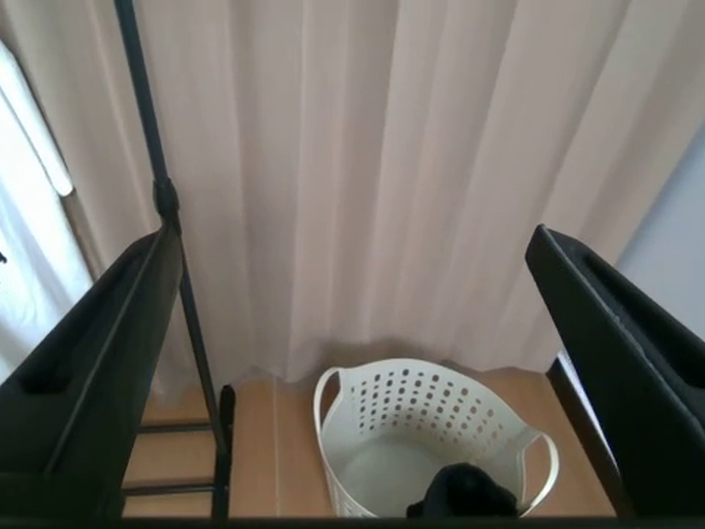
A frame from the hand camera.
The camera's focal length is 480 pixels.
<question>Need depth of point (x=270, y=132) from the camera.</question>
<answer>approximately 32.6 in</answer>
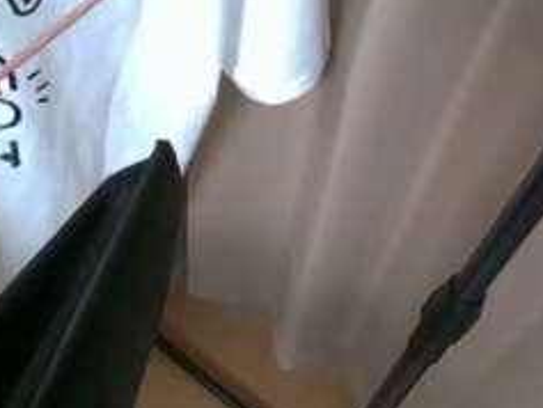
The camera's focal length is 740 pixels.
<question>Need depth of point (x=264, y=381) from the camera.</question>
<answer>approximately 51.1 in</answer>
